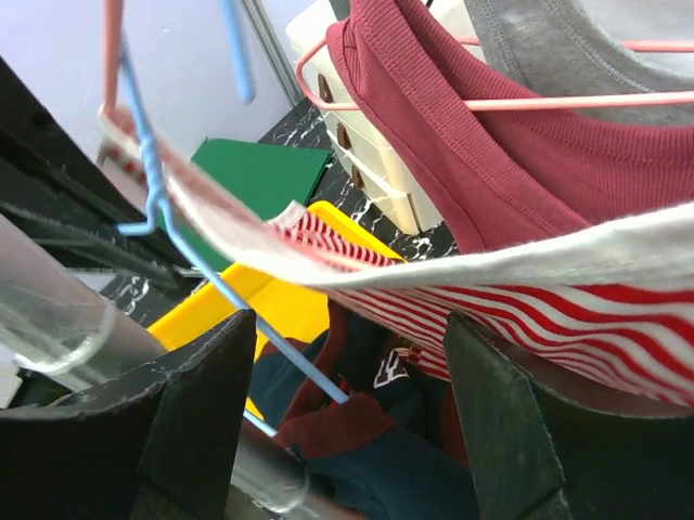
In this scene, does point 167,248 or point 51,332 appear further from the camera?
point 167,248

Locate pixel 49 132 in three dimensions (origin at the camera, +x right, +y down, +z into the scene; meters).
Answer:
(-0.121, -0.053, 0.168)

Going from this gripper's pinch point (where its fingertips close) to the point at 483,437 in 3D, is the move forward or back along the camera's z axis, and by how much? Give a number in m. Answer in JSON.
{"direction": "back", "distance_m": 0.044}

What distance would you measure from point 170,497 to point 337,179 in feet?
2.363

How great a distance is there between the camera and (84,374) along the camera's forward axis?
3.78 inches

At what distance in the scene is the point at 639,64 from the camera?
0.553 ft

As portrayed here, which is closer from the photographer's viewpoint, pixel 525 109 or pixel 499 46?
pixel 525 109

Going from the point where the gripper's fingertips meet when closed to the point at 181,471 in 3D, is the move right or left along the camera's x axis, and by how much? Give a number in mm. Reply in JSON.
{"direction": "left", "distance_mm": 33}

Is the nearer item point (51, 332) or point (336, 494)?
point (51, 332)

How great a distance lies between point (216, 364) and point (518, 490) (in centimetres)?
7.4

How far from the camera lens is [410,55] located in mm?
178

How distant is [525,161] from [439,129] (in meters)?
0.044

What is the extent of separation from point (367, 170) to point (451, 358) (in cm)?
51.7

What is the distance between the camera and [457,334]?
0.427 feet

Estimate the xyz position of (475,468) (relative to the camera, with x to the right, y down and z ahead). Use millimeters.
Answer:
(33, 54, 112)

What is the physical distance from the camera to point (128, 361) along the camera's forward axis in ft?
0.337

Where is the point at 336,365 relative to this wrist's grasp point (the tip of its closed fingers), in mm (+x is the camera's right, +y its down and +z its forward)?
(-10, 61, 191)

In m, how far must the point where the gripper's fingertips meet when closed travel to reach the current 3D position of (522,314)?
0.060

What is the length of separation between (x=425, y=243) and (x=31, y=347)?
1.785 feet

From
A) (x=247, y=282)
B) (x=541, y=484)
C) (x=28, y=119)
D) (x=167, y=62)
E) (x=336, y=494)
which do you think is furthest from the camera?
(x=167, y=62)

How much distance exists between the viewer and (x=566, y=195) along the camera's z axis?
197 mm

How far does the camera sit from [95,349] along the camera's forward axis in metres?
0.095

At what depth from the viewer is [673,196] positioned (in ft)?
0.550

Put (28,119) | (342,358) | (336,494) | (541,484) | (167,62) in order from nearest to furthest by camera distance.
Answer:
(541,484) → (28,119) → (336,494) → (342,358) → (167,62)

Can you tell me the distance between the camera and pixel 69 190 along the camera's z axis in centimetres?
17.4

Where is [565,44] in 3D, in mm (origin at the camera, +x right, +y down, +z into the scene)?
(96, -98, 187)
